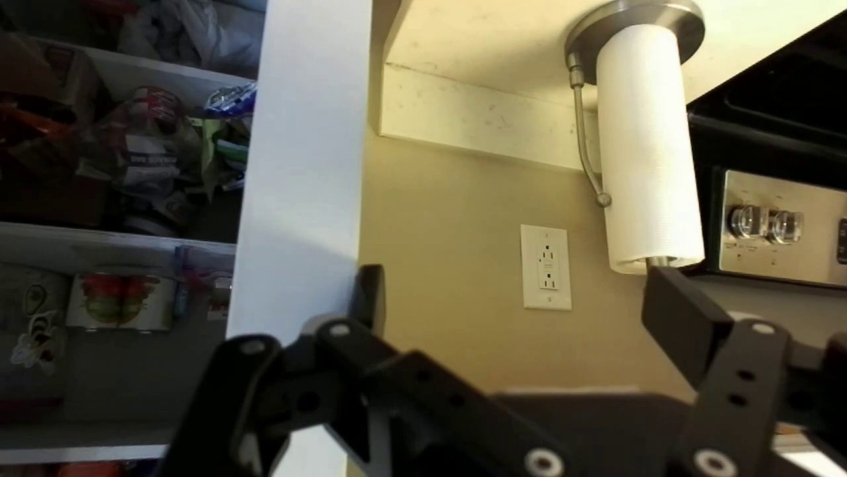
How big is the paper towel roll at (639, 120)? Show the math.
Real size ≈ 29.1 cm
Opposite edges: (628, 27), (657, 255)
Apparent size = sqrt((657 - 628)^2 + (255 - 27)^2) = 230 px
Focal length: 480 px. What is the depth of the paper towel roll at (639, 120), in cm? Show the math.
Distance from the camera = focal length * real size / apparent size = 480 * 29.1 / 230 = 60.7 cm
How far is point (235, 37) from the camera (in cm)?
111.6
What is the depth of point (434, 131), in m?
0.737
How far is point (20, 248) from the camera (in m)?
0.929
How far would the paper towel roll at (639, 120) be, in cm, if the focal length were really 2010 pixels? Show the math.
Distance from the camera = focal length * real size / apparent size = 2010 * 29.1 / 230 = 254.3 cm
